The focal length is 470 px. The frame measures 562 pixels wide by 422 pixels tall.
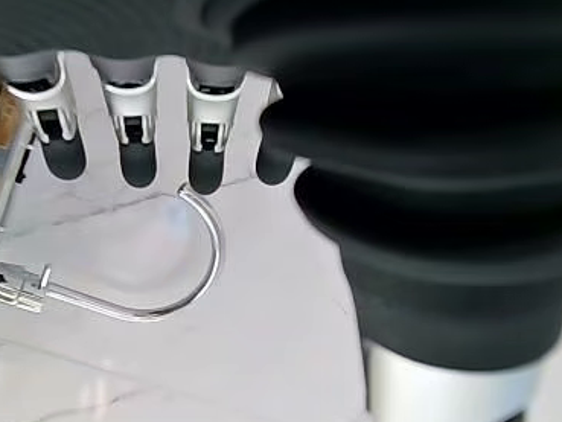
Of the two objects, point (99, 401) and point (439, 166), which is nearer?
point (439, 166)

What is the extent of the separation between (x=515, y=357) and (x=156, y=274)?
71.6 centimetres

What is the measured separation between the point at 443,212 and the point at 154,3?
50 millimetres

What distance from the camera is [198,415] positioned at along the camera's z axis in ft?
2.605

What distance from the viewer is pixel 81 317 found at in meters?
0.710

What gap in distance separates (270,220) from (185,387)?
32.7 centimetres

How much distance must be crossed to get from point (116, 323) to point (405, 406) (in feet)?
2.407

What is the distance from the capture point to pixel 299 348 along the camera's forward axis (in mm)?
829

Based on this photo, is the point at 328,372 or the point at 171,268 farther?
the point at 328,372

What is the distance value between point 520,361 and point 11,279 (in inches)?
24.05

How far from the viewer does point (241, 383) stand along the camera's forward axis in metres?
0.808

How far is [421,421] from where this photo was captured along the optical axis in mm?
71

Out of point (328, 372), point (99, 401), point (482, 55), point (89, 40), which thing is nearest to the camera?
point (482, 55)

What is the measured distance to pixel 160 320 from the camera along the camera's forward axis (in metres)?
0.750

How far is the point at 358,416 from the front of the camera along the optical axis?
2.892 ft

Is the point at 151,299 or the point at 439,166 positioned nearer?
the point at 439,166

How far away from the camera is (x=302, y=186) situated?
0.241 ft

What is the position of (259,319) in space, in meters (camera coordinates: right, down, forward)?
(-0.039, 0.188, 0.800)

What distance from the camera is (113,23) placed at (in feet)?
0.257

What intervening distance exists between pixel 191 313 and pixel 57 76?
26.85 inches

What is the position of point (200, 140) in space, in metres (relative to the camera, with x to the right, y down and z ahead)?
(-0.028, -0.023, 0.160)

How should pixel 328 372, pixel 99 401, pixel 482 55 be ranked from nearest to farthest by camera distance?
pixel 482 55 → pixel 99 401 → pixel 328 372

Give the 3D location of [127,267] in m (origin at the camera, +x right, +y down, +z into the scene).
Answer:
(-0.246, 0.089, 0.720)
